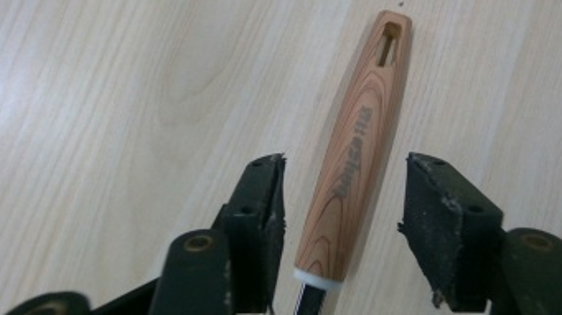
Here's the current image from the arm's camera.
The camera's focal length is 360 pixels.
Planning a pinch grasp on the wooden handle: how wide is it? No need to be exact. 2 cm.
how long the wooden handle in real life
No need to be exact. 12 cm.
